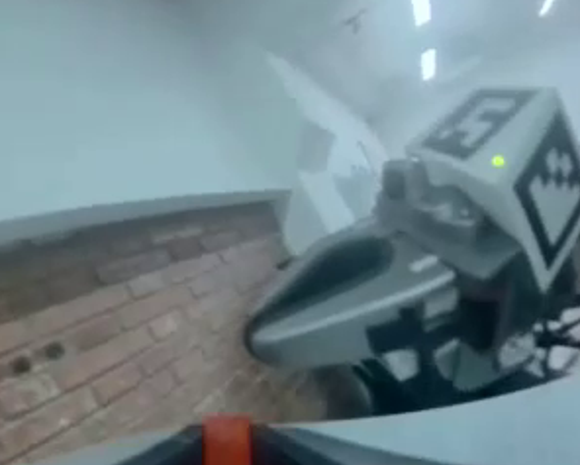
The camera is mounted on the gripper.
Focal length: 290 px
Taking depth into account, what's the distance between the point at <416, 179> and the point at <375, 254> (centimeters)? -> I get 5.1 centimeters.
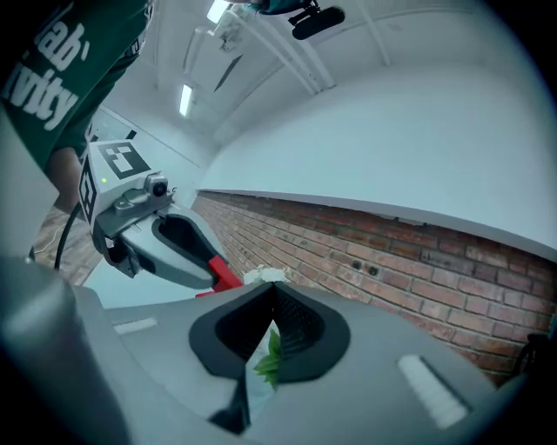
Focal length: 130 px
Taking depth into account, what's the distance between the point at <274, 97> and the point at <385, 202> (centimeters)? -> I get 260.6 centimeters.
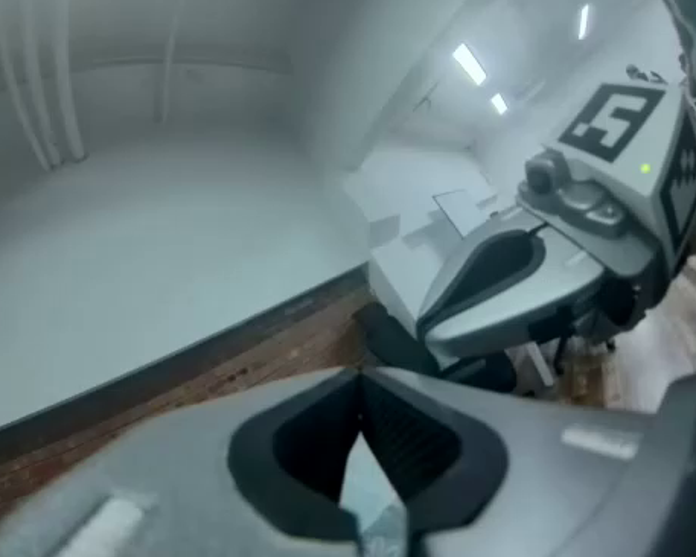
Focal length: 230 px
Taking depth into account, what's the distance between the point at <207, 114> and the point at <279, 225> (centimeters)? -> I get 134.1 centimeters.
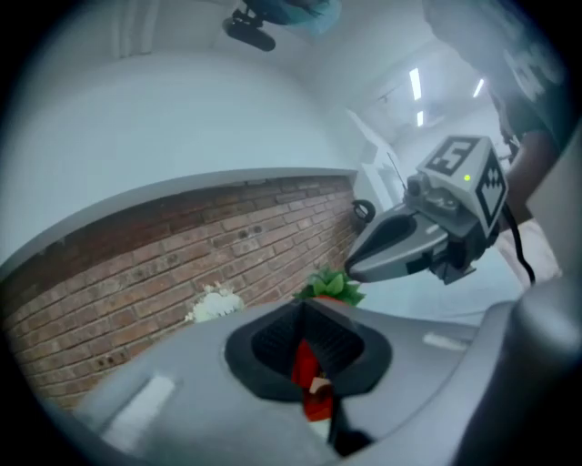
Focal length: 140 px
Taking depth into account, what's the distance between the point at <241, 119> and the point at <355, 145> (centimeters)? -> I get 105.6 centimeters.
